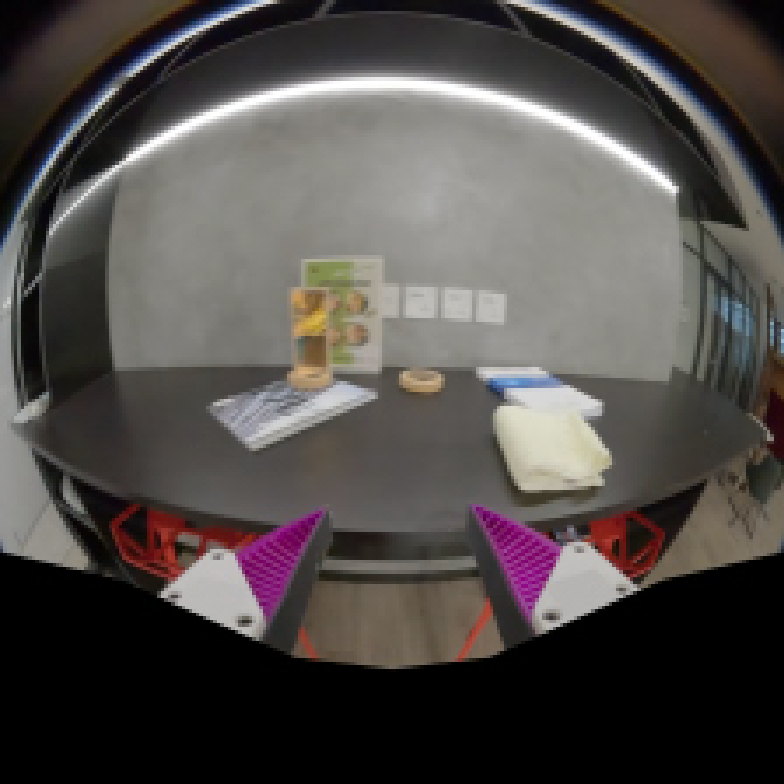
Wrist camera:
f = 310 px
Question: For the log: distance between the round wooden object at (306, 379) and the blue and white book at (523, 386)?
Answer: ~51.6 centimeters.

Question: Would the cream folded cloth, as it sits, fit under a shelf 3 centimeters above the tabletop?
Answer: No.

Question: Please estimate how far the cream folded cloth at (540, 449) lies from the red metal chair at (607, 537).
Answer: ~48.1 centimeters.

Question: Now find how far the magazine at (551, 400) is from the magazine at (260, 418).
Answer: ~61.7 centimeters.

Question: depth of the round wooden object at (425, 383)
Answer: ~69.8 centimeters.

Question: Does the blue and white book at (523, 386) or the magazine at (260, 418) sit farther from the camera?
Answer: The blue and white book.

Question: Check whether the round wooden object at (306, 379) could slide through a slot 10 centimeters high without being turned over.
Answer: Yes.

